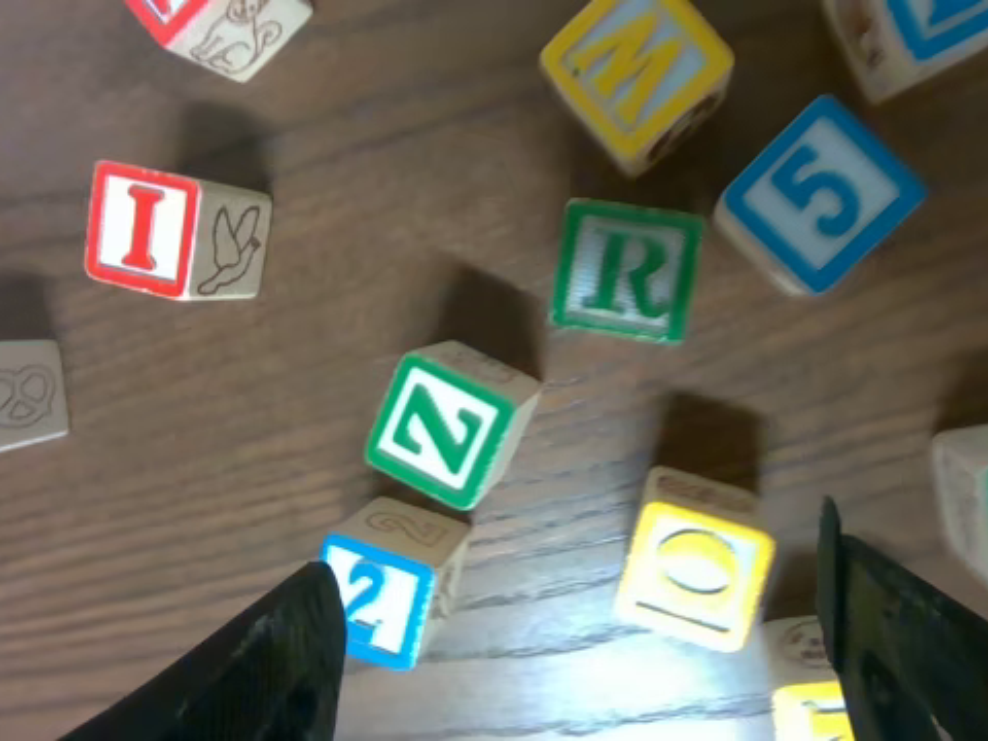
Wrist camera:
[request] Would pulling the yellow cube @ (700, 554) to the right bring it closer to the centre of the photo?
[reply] no
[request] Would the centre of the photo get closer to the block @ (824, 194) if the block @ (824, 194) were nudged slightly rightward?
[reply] no
